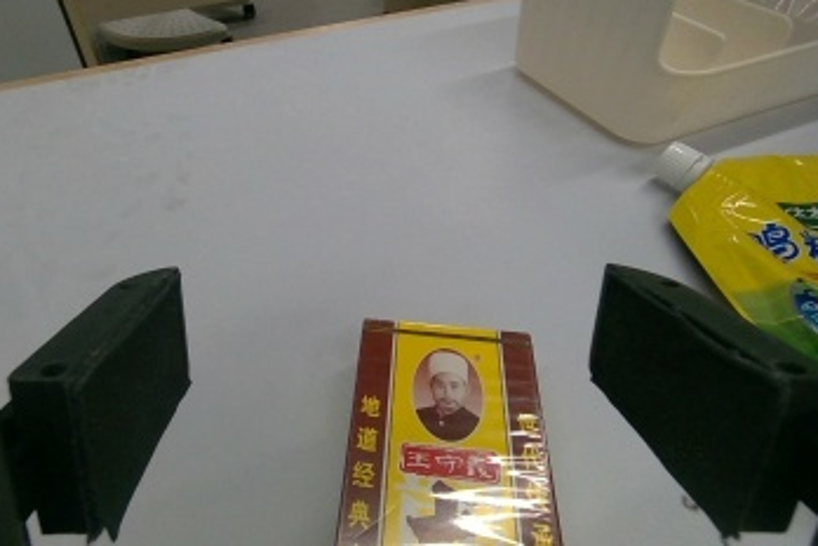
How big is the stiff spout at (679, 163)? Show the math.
True size ≈ 2.1 cm
Opposite edges: (664, 148), (694, 178)
Size in the image = √((694 − 664)² + (178 − 148)²) = 42 px
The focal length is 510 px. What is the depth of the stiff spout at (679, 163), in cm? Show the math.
Depth = focal length × true size ÷ size in the image = 510 × 2.1 ÷ 42 = 25.5 cm
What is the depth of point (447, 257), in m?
0.237
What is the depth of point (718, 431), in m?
0.071
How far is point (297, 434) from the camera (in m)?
0.177
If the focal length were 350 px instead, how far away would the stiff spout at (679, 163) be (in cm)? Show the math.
Depth = focal length × true size ÷ size in the image = 350 × 2.1 ÷ 42 = 17.5 cm
